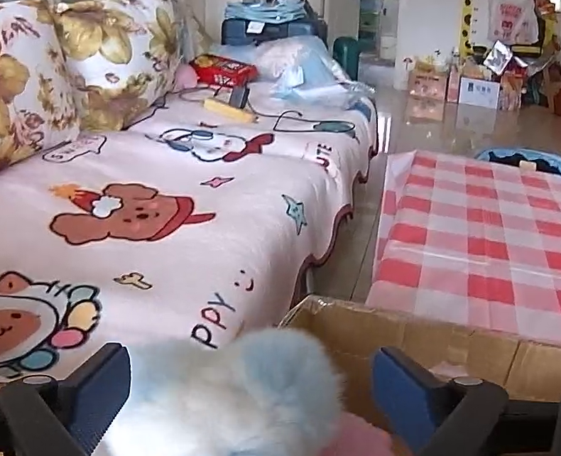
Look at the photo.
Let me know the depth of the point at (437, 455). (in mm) 71 millimeters.
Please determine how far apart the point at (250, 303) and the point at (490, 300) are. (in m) Roughly 0.286 meters in a straight line.
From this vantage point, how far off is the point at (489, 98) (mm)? Approximately 3416 millimeters.
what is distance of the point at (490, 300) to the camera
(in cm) Approximately 47.5 centimeters.
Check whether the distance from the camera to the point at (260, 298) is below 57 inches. Yes.
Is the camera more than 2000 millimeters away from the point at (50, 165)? No.
